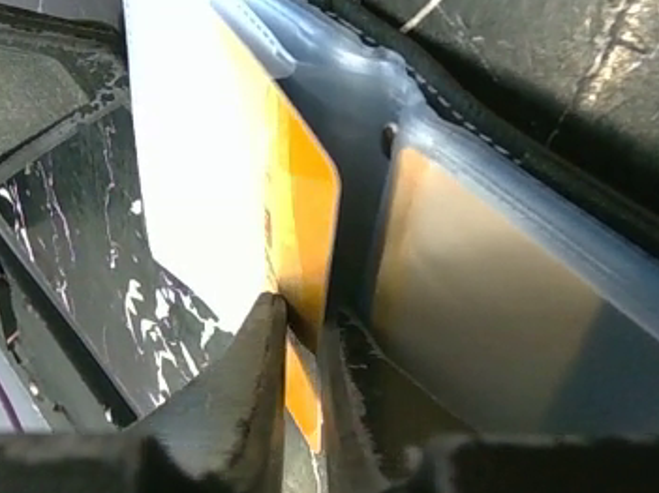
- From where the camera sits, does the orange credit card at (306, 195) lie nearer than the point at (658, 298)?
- no
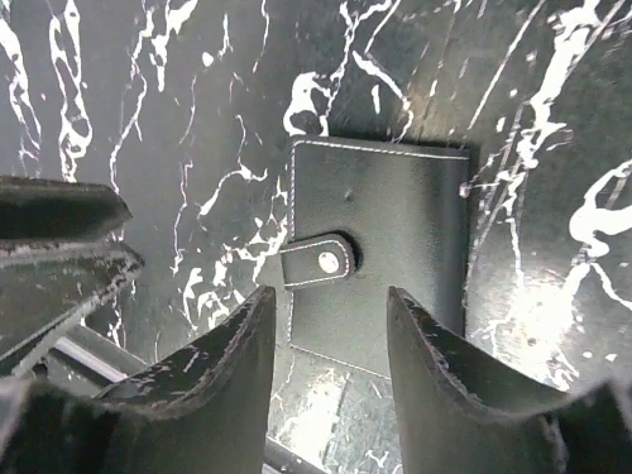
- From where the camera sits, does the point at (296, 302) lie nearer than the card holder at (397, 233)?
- no
